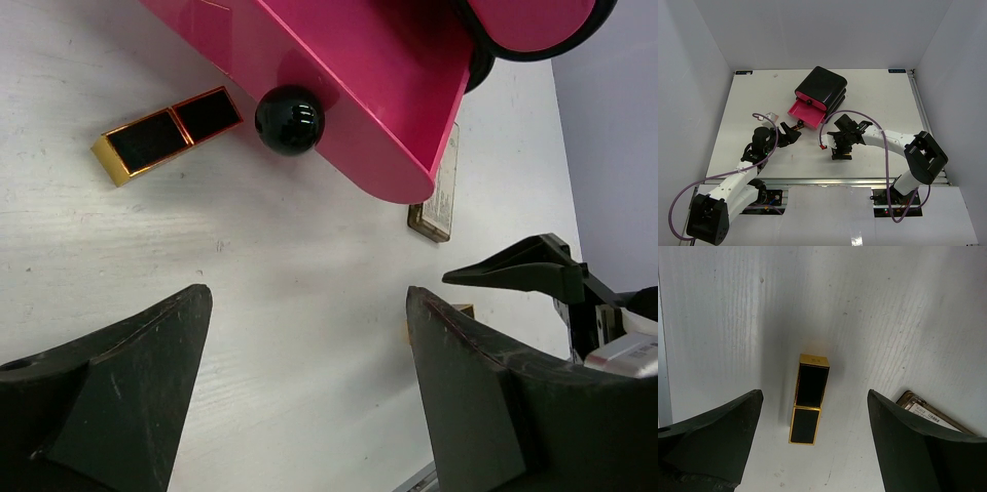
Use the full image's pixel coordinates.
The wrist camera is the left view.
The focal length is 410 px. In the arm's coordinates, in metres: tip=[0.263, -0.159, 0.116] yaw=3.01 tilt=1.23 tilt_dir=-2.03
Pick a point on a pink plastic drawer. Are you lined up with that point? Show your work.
Pink plastic drawer: at (350, 71)
Going straight down, the gripper lands at: (189, 308)
Gap right in the picture ≈ 0.052 m
Gap up in the picture ≈ 0.134 m
Picture right, in the arm's axes = (cos(yaw), sin(yaw)) = (cos(3.01), sin(3.01)) = (-0.991, 0.131)
Picture up, in the arm's axes = (-sin(yaw), cos(yaw)) = (-0.131, -0.991)
Move = gap right × picture right + gap up × picture up = 0.052 × (-0.991, 0.131) + 0.134 × (-0.131, -0.991) = (-0.069, -0.126) m
New position = tip + move = (0.263, -0.159) + (-0.069, -0.126) = (0.194, -0.285) m
Distance to move = √((-0.069)² + (-0.126)²) = 0.144 m
Lined up (within 0.02 m)? 0.144 ≥ 0.02, so no
